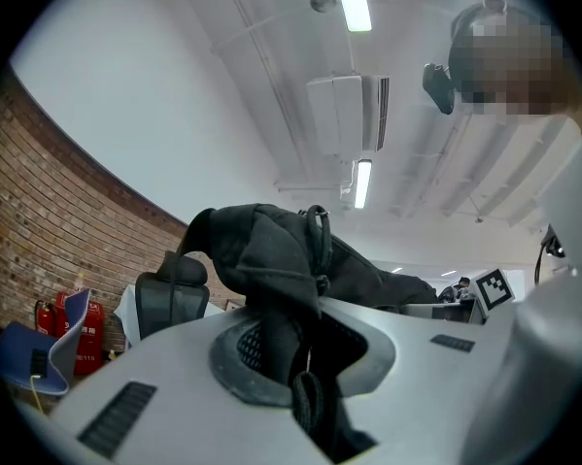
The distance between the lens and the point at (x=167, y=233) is 1.06 m.
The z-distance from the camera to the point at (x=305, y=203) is 3.18 m.
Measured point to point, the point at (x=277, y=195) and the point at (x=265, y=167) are 0.57 m apart.
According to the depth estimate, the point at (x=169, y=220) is 1.07 m from the camera.
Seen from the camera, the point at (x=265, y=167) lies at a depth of 2.04 m.
